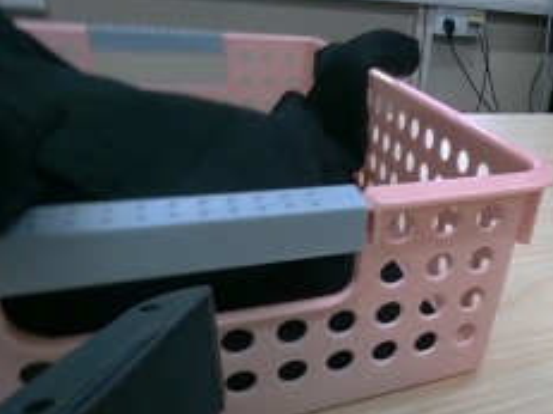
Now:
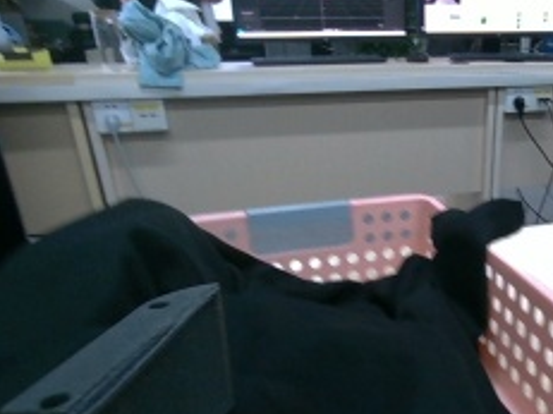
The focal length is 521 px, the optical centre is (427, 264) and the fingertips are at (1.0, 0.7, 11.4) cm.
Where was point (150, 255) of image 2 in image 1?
out of view
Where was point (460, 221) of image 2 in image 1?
[344, 48]
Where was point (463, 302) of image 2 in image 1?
[341, 139]
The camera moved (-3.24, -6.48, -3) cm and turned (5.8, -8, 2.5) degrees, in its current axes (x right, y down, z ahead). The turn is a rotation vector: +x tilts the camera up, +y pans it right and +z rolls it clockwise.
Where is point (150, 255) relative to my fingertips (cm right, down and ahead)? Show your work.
Same point in image 1: out of view, so can't triangulate
Depth by eye ≈ 24.3 cm
Right of the camera = (x − centre x) × depth / focal length = (150 − 427) × 24.3 / 521 = -12.9 cm
Down from the camera = (y − centre y) × depth / focal length = (255 − 264) × 24.3 / 521 = -0.4 cm
From the fingertips = (right, down, depth) − fingertips = (-12.9, -0.4, 24.3) − (1.0, 0.7, 11.4) = (-13.9, -1.1, 12.9) cm
If I closed now, would that point be between the fingertips? no
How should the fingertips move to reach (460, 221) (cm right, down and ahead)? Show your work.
Same point in image 1: (344, 48)
Lens distortion: small
With the camera's turn undone = (344, 48) rotated by (-5.8, 8, -2.5) degrees = (411, 112)
Shift in y = 112 − 221 = -109 px
Pixels from centre = 112 − 264 = -152 px
Depth = (focal length × move down − pixels from centre × move ahead) / shift = (521 × (-6.48) − (-152) × (-3)) / (-109) = (-3376.08 − 456) / (-109) = -3832.08 / (-109) = 35.2 cm
Right of the camera = (x − centre x) × depth / focal length = (460 − 427) × 35.2 / 521 = 2.2 cm
Down from the camera = (y − centre y) × depth / focal length = (221 − 264) × 35.2 / 521 = -2.9 cm
From the fingertips = (right, down, depth) − fingertips = (2.2, -2.9, 35.2) − (1.0, 0.7, 11.4) = (1.2, -3.6, 23.8) cm
If I closed now, would that point be between the fingertips? no
